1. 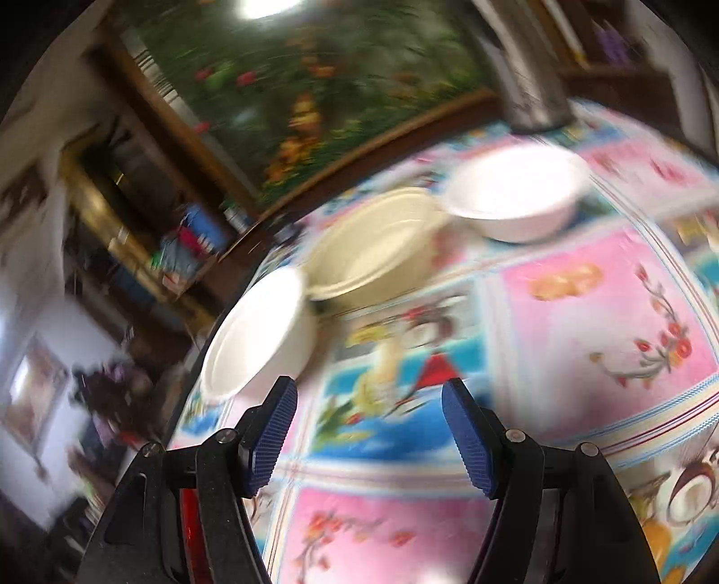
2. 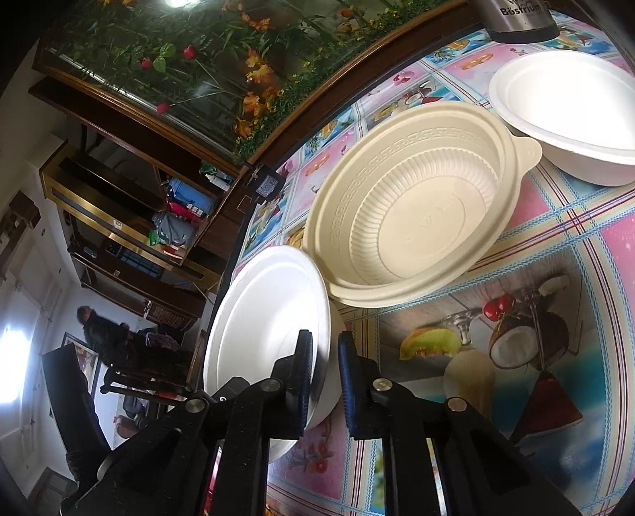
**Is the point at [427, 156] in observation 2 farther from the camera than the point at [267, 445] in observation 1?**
Yes.

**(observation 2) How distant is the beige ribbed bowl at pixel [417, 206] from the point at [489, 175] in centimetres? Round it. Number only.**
6

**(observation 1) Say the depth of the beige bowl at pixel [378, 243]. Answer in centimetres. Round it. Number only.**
31

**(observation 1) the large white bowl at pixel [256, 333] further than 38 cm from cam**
No.

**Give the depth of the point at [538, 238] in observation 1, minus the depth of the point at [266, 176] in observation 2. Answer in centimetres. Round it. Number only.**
-26

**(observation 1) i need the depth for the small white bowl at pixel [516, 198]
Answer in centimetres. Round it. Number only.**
21

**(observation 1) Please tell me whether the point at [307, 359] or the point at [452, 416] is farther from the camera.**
point at [307, 359]

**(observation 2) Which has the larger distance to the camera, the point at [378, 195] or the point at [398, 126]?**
point at [378, 195]

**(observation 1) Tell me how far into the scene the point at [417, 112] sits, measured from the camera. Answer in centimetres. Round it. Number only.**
96

